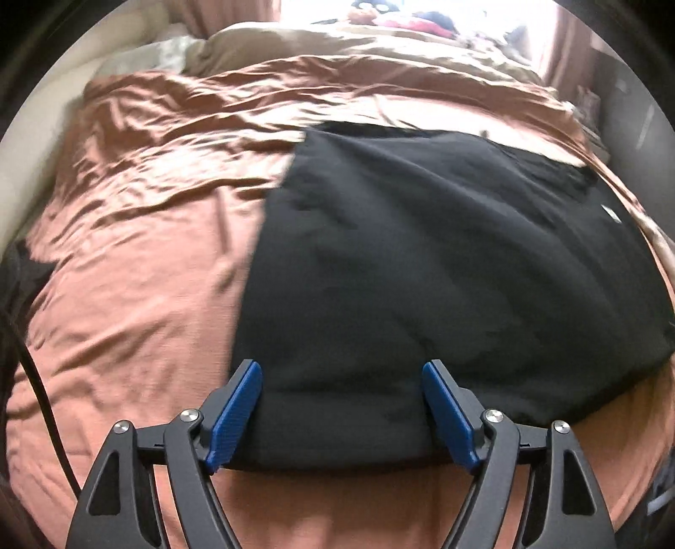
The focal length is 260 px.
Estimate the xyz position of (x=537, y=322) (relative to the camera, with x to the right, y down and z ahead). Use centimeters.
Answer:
(11.4, 1.8, 11.5)

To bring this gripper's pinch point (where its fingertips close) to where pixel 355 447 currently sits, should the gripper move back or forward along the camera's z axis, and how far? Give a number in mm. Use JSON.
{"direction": "back", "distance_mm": 37}

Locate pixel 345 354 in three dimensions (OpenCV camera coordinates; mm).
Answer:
(3, 28, 114)

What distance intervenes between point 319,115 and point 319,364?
425 millimetres

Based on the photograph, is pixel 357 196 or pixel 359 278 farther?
pixel 357 196

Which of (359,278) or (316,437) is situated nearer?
(316,437)

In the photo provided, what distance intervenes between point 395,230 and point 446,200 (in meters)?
0.049

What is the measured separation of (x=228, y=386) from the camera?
8.8cm

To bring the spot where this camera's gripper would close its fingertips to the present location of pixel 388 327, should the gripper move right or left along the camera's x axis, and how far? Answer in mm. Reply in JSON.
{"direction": "right", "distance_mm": 24}

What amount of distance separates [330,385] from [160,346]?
11.8cm

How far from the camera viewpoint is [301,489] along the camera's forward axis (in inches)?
3.86

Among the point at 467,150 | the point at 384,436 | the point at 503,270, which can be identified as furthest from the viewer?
the point at 467,150

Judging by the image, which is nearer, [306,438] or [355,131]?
[306,438]

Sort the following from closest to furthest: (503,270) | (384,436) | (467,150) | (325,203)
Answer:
1. (384,436)
2. (503,270)
3. (325,203)
4. (467,150)

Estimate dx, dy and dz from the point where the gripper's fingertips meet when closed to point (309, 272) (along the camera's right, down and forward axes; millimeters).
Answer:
(-16, -45, 10)

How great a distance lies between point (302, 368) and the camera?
0.113m

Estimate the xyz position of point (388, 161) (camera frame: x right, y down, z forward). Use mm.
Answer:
(40, -107, 190)

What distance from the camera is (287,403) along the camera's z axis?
0.105 metres

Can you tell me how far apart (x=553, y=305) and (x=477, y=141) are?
211 mm

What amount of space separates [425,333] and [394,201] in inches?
3.75

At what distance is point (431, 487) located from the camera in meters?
0.097

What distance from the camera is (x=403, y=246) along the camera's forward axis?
0.477 ft

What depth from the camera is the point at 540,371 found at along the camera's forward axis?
0.103m

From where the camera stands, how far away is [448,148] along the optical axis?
21.5 cm

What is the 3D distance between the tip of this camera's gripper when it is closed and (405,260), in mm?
65

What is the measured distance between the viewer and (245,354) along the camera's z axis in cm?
12.0
